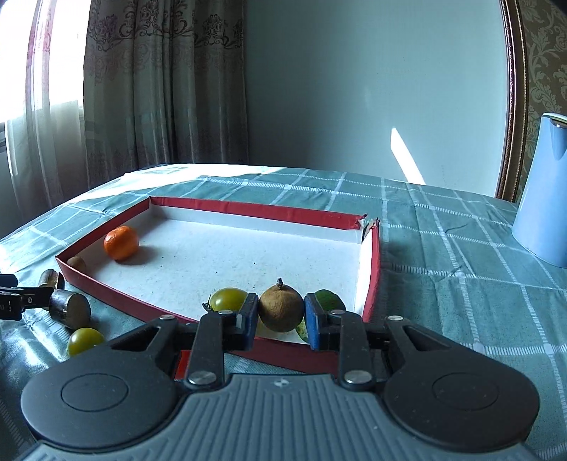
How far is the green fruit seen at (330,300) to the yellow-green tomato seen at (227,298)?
72 mm

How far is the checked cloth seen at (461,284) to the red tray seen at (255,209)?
257 mm

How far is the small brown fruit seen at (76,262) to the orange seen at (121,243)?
60 mm

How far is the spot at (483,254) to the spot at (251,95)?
1290 mm

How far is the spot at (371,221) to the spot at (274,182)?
287 mm

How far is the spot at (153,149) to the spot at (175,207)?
698 mm

